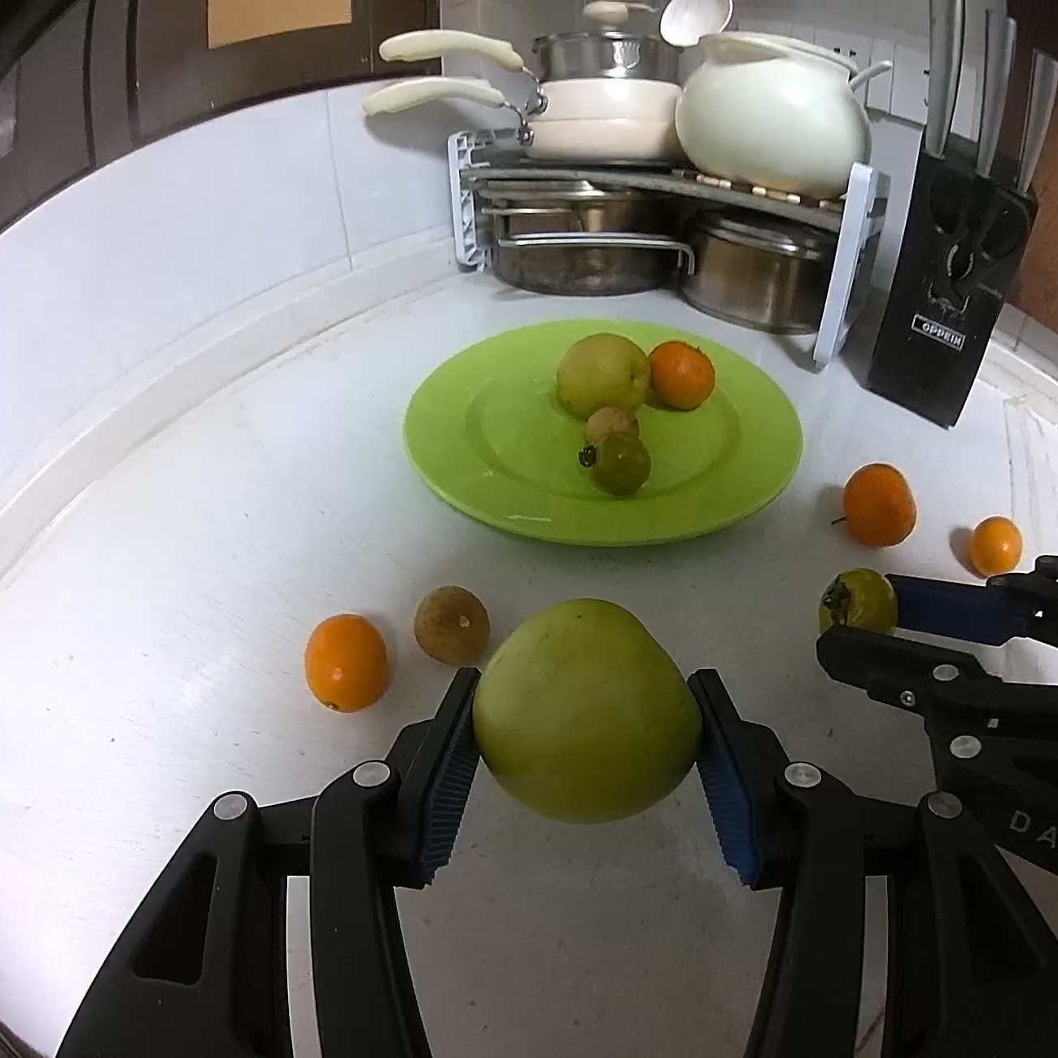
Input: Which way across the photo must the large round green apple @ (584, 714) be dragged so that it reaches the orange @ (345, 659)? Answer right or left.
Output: left
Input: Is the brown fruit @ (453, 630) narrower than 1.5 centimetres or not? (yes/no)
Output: No
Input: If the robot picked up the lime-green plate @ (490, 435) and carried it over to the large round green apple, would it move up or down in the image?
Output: down
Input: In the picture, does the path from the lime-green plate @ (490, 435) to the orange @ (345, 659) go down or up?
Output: down
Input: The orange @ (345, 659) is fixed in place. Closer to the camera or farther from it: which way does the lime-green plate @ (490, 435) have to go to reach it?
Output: closer
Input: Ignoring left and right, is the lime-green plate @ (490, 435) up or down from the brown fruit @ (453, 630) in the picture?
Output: up
